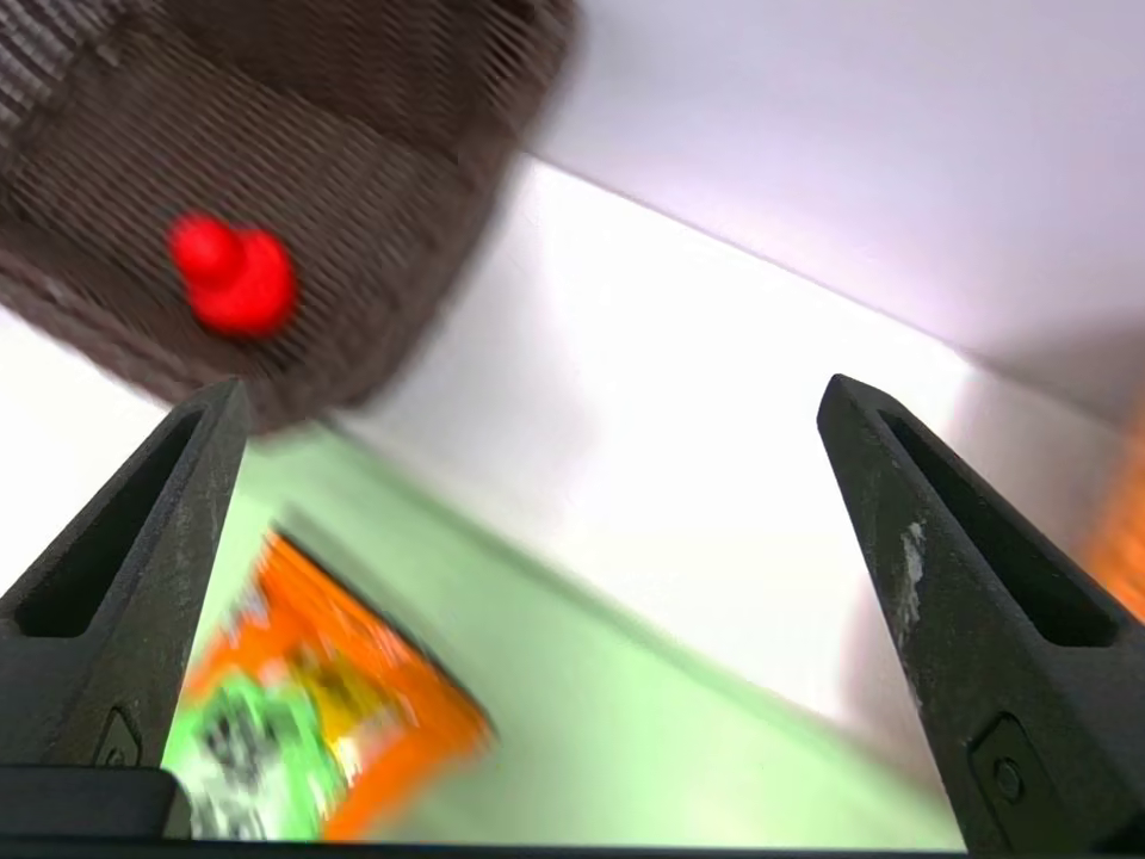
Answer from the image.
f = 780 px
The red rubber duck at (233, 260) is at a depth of 316 millimetres.
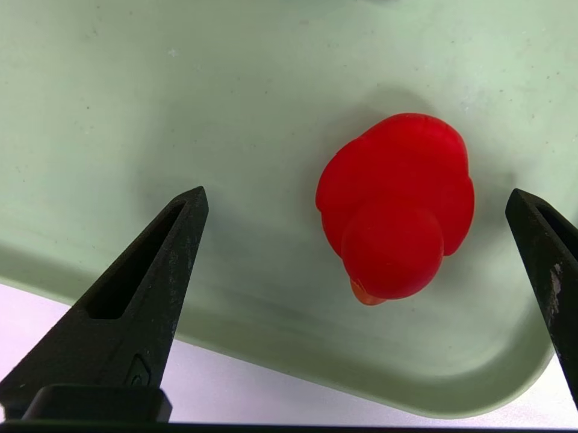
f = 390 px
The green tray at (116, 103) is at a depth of 128 millimetres.
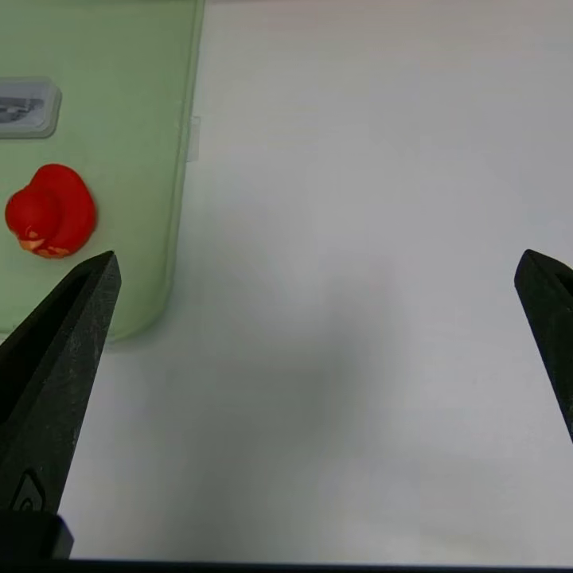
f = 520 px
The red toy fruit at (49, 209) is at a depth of 258 millimetres.
